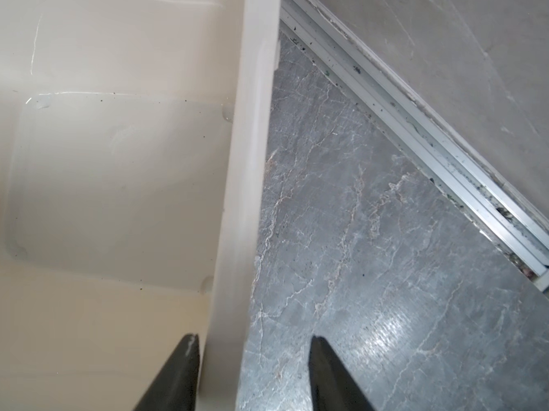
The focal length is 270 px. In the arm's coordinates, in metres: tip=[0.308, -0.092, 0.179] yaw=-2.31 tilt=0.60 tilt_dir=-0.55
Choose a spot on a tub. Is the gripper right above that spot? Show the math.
Tub: pixel (77, 69)
Spot straight below the gripper: (259, 348)
Offset right in the picture ~ -0.183 m
Offset up in the picture ~ 0.171 m
Picture right, in the arm's axes = (cos(yaw), sin(yaw)) = (cos(-2.31), sin(-2.31)) = (-0.674, -0.739)
Picture up, in the arm's axes = (-sin(yaw), cos(yaw)) = (0.739, -0.674)
Move = offset right * picture right + offset up * picture up = -0.183 * (-0.674, -0.739) + 0.171 * (0.739, -0.674) = (0.250, 0.020) m
Target = tip + move = (0.308, -0.092) + (0.250, 0.020) = (0.558, -0.072) m
Distance to move = sqrt(0.250**2 + 0.020**2) = 0.251 m
Lined up (within 0.02 m)? 0.251 >= 0.02, so no
